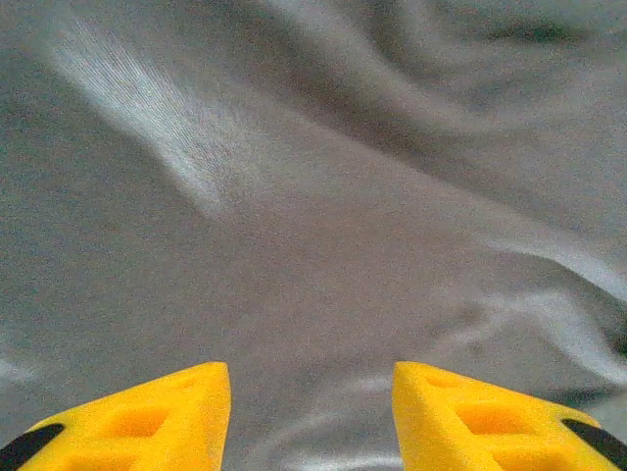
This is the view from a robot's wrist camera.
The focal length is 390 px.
Q: Is the wrinkled fabric at x=323, y=227 more in the foreground than point x=445, y=242? Format: JSON
A: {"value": true}
Q: Is point x=437, y=97 more in the foreground than point x=345, y=439? Format: JSON
A: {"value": true}
Q: Is point x=305, y=57 more in the foreground than point x=609, y=216? Format: JSON
A: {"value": true}
Q: Is point x=365, y=235 more in the foreground than point x=388, y=403? Format: JSON
A: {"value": true}
Q: Work out how far the wrinkled fabric at x=323, y=227 is from point x=609, y=216. (in metres) Format: JSON
A: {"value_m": 0.172}
